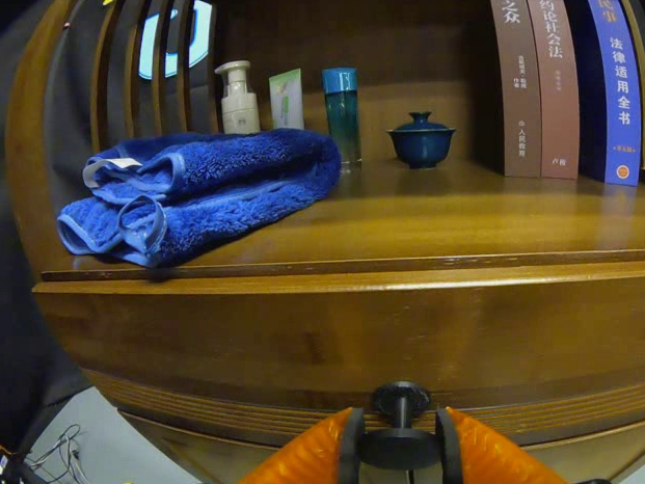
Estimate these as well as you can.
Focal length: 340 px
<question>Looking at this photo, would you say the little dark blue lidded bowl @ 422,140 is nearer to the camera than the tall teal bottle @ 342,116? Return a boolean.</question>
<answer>true</answer>
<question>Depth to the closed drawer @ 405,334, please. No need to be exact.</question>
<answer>0.12 m</answer>
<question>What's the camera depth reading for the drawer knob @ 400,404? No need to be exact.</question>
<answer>0.12 m</answer>
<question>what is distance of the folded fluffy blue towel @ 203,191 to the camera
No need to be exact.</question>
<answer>0.18 m</answer>
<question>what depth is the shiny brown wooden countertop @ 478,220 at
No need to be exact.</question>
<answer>0.16 m</answer>
